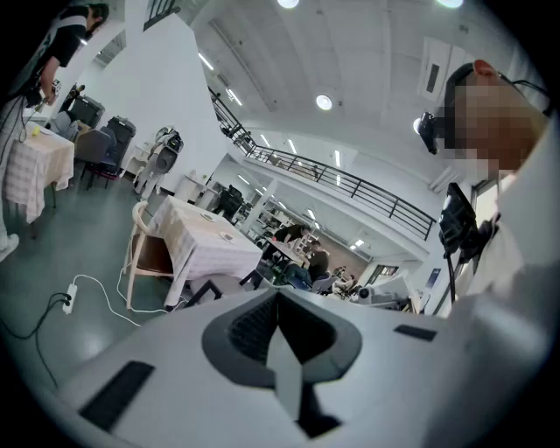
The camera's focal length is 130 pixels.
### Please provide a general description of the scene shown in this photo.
The photo shows a spacious indoor hall with a high ceiling, bright lights and an upper level bordered by a dark railing, seen through a wide-angle lens. Several people are present among tables and chairs, including a person at the right whose face is pixelated. A pale device surface with a dark-rimmed opening occupies the foreground, and a white power strip with cables lies on the floor.

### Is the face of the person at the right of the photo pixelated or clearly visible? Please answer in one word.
Pixelated

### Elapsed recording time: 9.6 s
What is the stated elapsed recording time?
9.6 seconds

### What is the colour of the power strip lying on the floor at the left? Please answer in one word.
White

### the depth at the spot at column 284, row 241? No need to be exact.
Around 9 feet.

